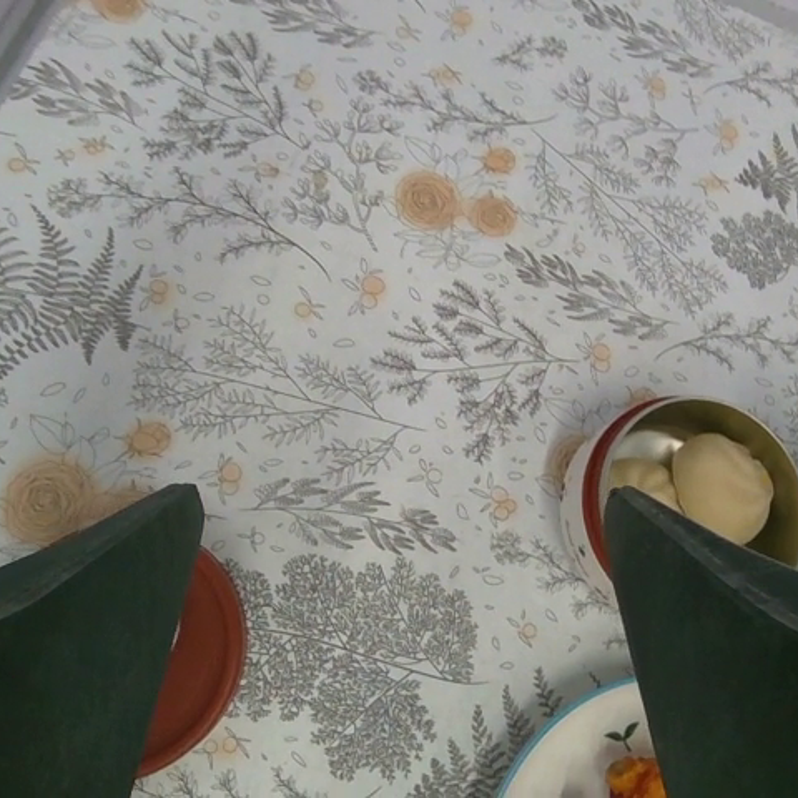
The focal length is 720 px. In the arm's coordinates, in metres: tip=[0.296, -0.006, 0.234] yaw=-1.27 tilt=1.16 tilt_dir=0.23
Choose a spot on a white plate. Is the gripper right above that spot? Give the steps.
White plate: at (569, 752)
Spot straight below the gripper: (336, 567)
Gap right in the picture ≈ 0.116 m
Gap up in the picture ≈ -0.087 m
Picture right, in the arm's axes = (cos(yaw), sin(yaw)) = (cos(-1.27), sin(-1.27)) = (0.296, -0.955)
Picture up, in the arm's axes = (-sin(yaw), cos(yaw)) = (0.955, 0.296)
Move = gap right × picture right + gap up × picture up = 0.116 × (0.296, -0.955) + (-0.087) × (0.955, 0.296) = (-0.049, -0.137) m
Target = tip + move = (0.296, -0.006) + (-0.049, -0.137) = (0.247, -0.143) m
Length of the move = √((-0.049)² + (-0.137)²) = 0.145 m
Lined up (within 0.02 m)? 0.145 ≥ 0.02, so no
